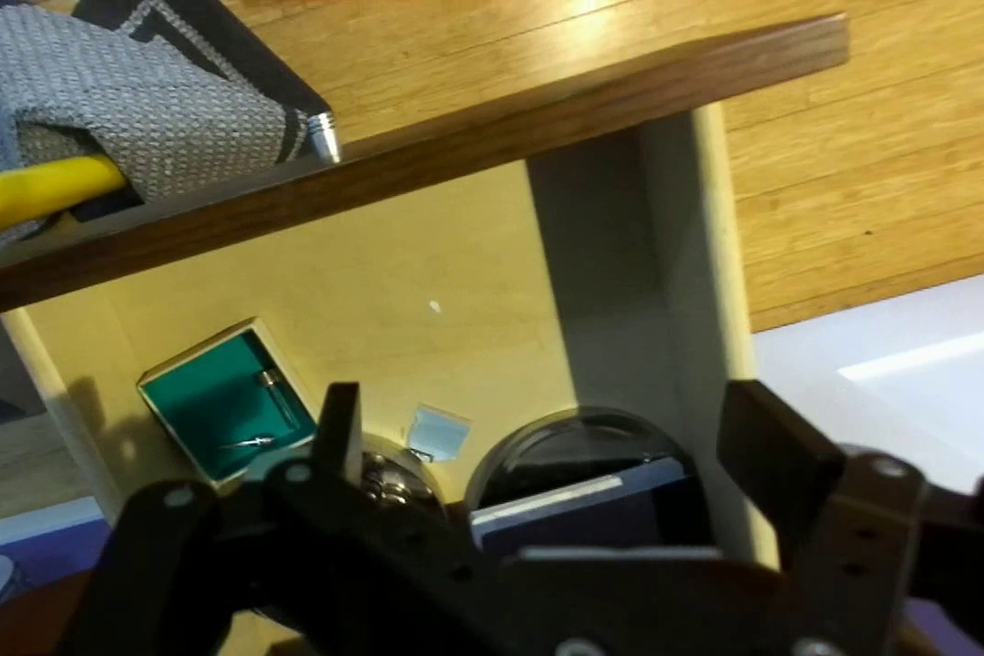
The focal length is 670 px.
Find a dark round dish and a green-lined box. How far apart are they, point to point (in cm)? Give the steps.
Dark round dish: pixel (593, 446), depth ~ 37.8 cm
Green-lined box: pixel (220, 402), depth ~ 36.1 cm
Difference in the image plane ~ 20.8 cm
Depth difference = 37.8 - 36.1 = 1.7 cm
Total distance = sqrt(difference in the image plane**2 + depth difference**2) = sqrt(20.8**2 + 1.7**2) = 20.9 cm
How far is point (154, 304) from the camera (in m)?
0.344
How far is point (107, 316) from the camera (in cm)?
33.6
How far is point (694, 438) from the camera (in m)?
0.363
